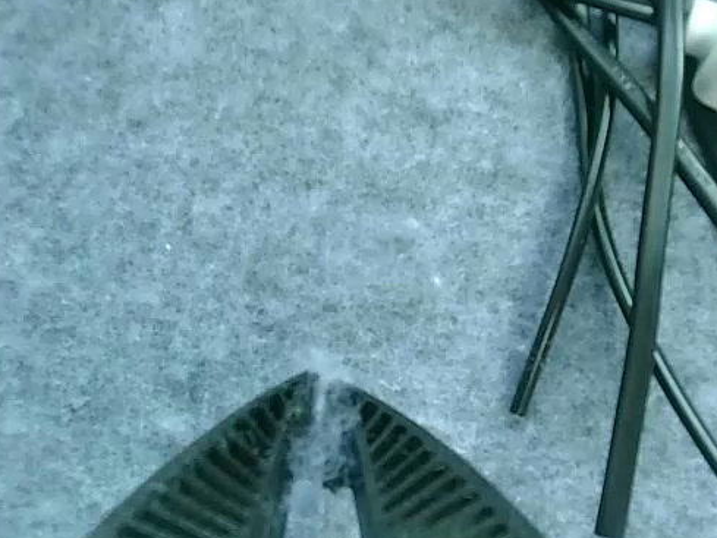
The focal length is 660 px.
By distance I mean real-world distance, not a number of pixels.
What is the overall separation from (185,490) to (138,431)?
0.177ft

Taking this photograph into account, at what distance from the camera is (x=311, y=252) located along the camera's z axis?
0.493 ft

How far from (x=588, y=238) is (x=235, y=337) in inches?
3.27

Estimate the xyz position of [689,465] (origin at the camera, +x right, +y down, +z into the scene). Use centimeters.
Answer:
(7.1, 4.2, 14.0)

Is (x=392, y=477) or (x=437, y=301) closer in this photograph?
(x=392, y=477)

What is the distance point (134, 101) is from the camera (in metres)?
0.158

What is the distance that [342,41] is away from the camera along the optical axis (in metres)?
0.159

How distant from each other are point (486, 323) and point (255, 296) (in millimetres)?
52

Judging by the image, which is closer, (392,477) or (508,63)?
(392,477)

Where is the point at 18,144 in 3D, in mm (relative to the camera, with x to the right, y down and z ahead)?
(-79, -29, 157)

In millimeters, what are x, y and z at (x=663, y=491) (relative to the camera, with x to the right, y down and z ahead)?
(65, 48, 140)

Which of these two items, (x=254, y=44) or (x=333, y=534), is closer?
(x=333, y=534)

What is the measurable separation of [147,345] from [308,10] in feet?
0.287

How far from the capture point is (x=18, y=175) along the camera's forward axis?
156 millimetres

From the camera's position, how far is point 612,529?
0.122 metres

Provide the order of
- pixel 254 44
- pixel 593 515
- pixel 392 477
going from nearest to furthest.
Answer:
pixel 392 477
pixel 593 515
pixel 254 44

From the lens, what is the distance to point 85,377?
0.481ft

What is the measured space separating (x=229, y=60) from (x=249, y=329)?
6.4 cm

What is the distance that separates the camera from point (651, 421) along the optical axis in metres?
0.142

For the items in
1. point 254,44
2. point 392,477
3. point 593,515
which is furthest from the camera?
point 254,44

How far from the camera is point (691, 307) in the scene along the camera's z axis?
0.146 metres

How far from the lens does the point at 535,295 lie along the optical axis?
0.485ft

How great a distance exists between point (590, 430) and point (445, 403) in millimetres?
32
